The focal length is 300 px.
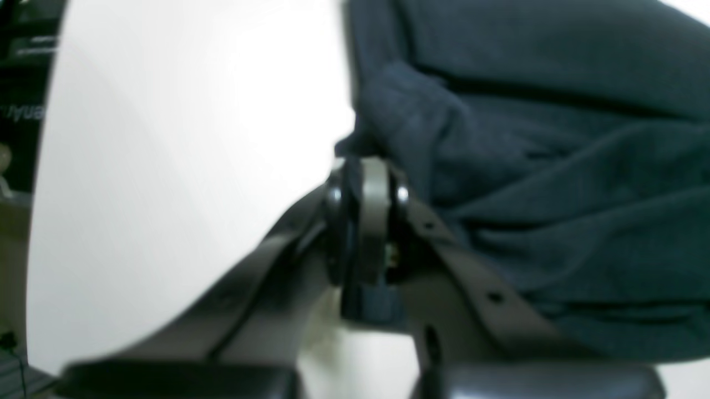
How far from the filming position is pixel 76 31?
0.18 meters

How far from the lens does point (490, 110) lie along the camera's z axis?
0.515 ft

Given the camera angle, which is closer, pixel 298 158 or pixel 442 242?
pixel 442 242

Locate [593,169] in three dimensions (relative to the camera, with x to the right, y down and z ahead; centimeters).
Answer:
(11.5, -1.7, 14.8)

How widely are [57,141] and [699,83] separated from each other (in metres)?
0.35

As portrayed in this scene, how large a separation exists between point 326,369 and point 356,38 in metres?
0.18

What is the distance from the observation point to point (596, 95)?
15.1 centimetres

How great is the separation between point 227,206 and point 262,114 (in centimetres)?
5.4

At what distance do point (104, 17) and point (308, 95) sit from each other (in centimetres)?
13.4

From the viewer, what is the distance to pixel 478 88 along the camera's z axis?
0.516 ft

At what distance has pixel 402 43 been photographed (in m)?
0.16

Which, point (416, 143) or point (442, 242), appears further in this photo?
point (416, 143)

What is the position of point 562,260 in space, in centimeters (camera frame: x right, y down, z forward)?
(9.9, 2.8, 14.7)

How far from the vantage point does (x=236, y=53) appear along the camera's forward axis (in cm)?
17.0

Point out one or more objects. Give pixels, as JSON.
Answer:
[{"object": "T-shirt", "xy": [554, 167]}]

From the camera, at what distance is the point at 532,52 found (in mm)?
154

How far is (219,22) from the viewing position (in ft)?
0.56
